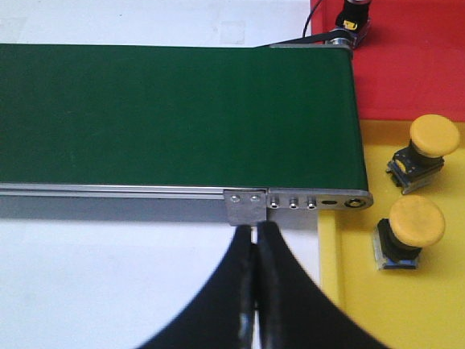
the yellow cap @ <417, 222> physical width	4 centimeters
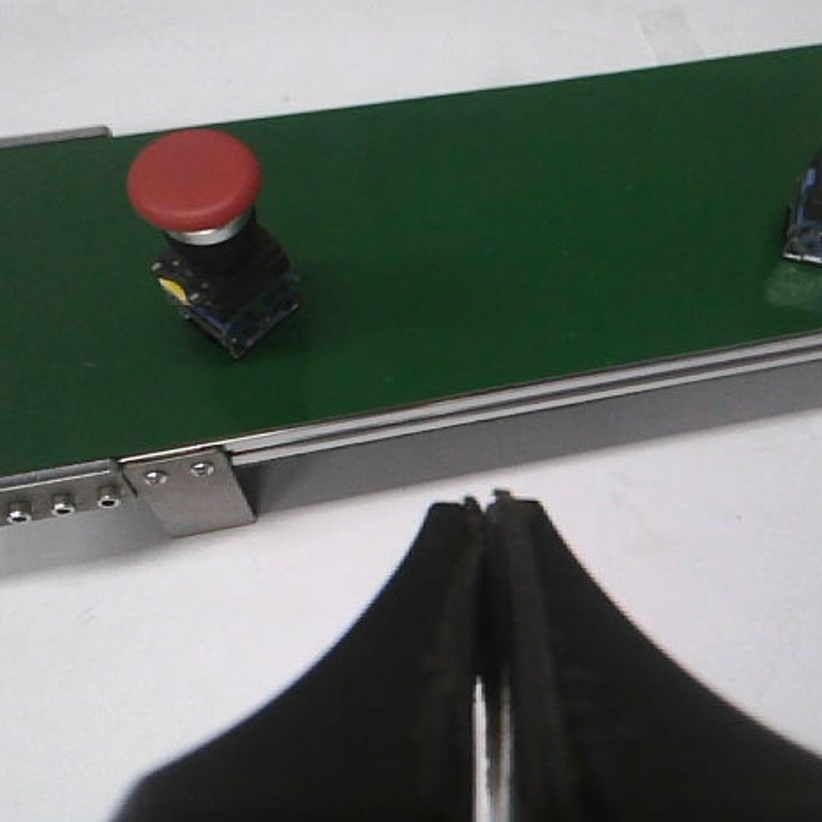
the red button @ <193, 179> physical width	4 centimeters
